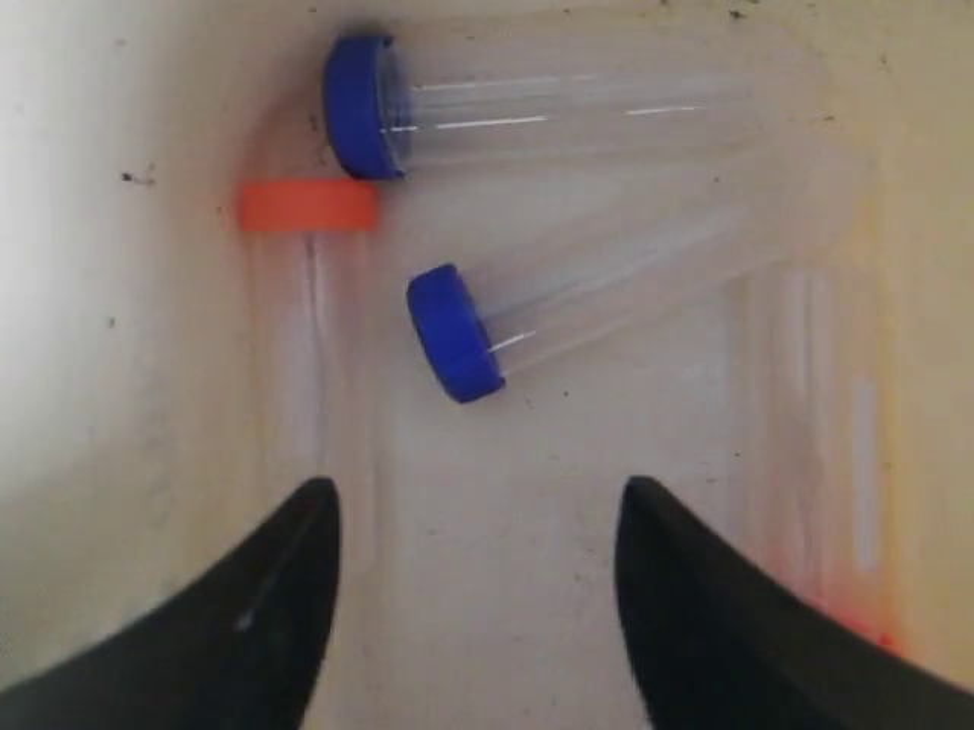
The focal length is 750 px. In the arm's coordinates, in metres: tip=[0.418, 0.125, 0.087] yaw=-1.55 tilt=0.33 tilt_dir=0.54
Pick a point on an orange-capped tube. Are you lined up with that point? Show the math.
Orange-capped tube: pixel (305, 204)
Where the gripper would land: (530, 427)
Error right in the image ≈ -0.057 m
Error up in the image ≈ 0.059 m
Image right, in the arm's axes = (cos(yaw), sin(yaw)) = (cos(-1.55), sin(-1.55)) = (0.021, -1.000)
Image up, in the arm's axes = (-sin(yaw), cos(yaw)) = (1.000, 0.021)
Move = error right · image right + error up · image up = -0.057 · (0.021, -1.000) + 0.059 · (1.000, 0.021) = (0.058, 0.058) m
Target = tip + move = (0.418, 0.125) + (0.058, 0.058) = (0.476, 0.183) m
Length of the move = √(0.058² + 0.058²) = 0.082 m
Lined up (within 0.02 m)? 0.082 ≥ 0.02, so no
